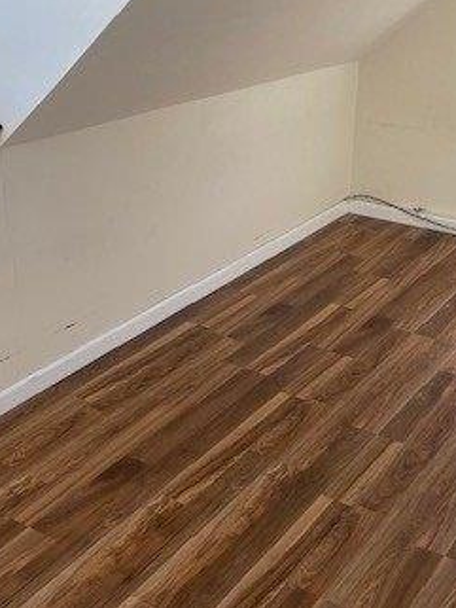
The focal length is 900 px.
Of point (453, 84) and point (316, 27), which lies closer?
point (316, 27)

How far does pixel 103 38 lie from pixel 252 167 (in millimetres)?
1789

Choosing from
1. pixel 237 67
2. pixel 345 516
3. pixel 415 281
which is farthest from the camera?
pixel 415 281

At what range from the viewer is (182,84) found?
135 inches

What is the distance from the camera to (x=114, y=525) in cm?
266

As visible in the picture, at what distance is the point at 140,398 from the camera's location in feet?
10.9

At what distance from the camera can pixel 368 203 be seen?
5.30 metres

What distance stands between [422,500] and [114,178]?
64.1 inches

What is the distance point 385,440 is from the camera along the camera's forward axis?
3124 mm

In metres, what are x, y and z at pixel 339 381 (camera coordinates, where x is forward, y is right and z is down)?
(3.49, 0.43, 0.30)

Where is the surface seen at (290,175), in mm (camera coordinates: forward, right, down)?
(4671, 325, -672)

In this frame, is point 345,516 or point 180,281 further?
point 180,281

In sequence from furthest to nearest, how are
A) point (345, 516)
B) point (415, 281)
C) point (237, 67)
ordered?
1. point (415, 281)
2. point (237, 67)
3. point (345, 516)

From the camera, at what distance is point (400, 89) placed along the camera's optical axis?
4967 millimetres

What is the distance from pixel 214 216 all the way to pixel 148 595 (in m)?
2.12

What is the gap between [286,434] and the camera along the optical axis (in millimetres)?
3133

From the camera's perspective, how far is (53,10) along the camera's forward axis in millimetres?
2625

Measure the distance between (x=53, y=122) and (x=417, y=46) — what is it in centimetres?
255

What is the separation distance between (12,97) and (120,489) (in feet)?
4.20

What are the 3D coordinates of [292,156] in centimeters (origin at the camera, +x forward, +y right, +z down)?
(464, 33, -77)

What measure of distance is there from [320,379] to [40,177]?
1.31 metres

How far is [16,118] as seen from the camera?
285 centimetres

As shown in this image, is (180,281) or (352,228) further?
(352,228)
